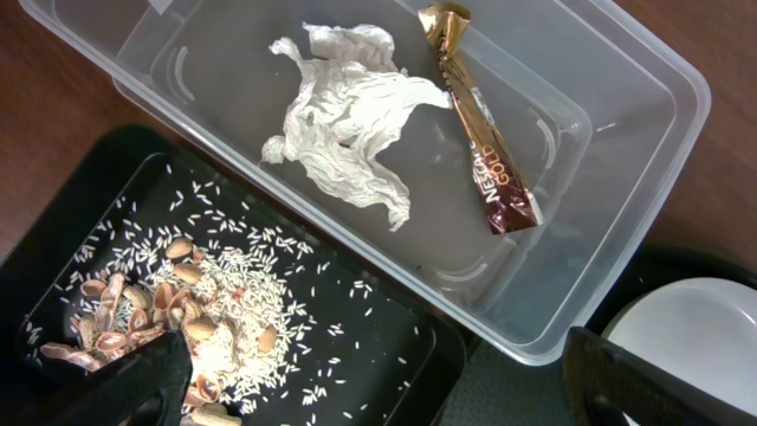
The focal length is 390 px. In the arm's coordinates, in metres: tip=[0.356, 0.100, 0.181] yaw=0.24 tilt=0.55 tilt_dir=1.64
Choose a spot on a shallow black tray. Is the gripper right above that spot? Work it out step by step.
Shallow black tray: pixel (122, 173)
Going straight down, the gripper lands at: (351, 282)
Error right in the image ≈ -0.160 m
Error up in the image ≈ 0.075 m
Image right, in the arm's axes = (cos(yaw), sin(yaw)) = (cos(0.24), sin(0.24)) = (0.971, 0.238)
Image up, in the arm's axes = (-sin(yaw), cos(yaw)) = (-0.238, 0.971)
Move = error right × image right + error up × image up = -0.160 × (0.971, 0.238) + 0.075 × (-0.238, 0.971) = (-0.173, 0.035) m
Target = tip + move = (0.356, 0.100) + (-0.173, 0.035) = (0.183, 0.135) m
Distance to move = √((-0.173)² + 0.035²) = 0.177 m
Lined up (within 0.02 m)? 0.177 ≥ 0.02, so no
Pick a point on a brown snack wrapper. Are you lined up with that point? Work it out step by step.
Brown snack wrapper: pixel (511, 208)
Going straight down, the gripper lands at: (351, 282)
Error right in the image ≈ 0.111 m
Error up in the image ≈ 0.053 m
Image right, in the arm's axes = (cos(yaw), sin(yaw)) = (cos(0.24), sin(0.24)) = (0.971, 0.238)
Image up, in the arm's axes = (-sin(yaw), cos(yaw)) = (-0.238, 0.971)
Move = error right × image right + error up × image up = 0.111 × (0.971, 0.238) + 0.053 × (-0.238, 0.971) = (0.095, 0.078) m
Target = tip + move = (0.356, 0.100) + (0.095, 0.078) = (0.451, 0.178) m
Distance to move = √(0.095² + 0.078²) = 0.123 m
Lined up (within 0.02 m)? 0.123 ≥ 0.02, so no
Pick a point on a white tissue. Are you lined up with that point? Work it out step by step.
White tissue: pixel (358, 98)
Going straight down, the gripper lands at: (351, 282)
Error right in the image ≈ 0.002 m
Error up in the image ≈ 0.119 m
Image right, in the arm's axes = (cos(yaw), sin(yaw)) = (cos(0.24), sin(0.24)) = (0.971, 0.238)
Image up, in the arm's axes = (-sin(yaw), cos(yaw)) = (-0.238, 0.971)
Move = error right × image right + error up × image up = 0.002 × (0.971, 0.238) + 0.119 × (-0.238, 0.971) = (-0.026, 0.116) m
Target = tip + move = (0.356, 0.100) + (-0.026, 0.116) = (0.330, 0.216) m
Distance to move = √((-0.026)² + 0.116²) = 0.119 m
Lined up (within 0.02 m)? 0.119 ≥ 0.02, so no
